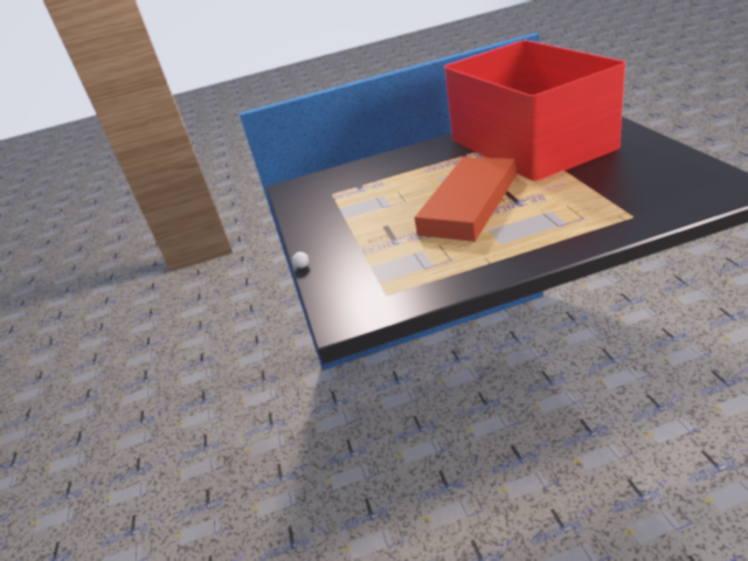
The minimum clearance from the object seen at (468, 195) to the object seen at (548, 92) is 8 mm.
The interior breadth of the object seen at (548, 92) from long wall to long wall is 193 mm.
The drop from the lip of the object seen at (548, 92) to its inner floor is 151 mm.
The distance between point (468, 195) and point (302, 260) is 289 mm.
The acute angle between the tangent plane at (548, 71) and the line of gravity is 0°.
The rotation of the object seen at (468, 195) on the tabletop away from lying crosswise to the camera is 63°.
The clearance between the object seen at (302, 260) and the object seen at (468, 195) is 179 mm.
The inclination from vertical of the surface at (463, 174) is 90°.
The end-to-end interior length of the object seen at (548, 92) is 282 mm.
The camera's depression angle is 35°.
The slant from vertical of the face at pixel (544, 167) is 0°.
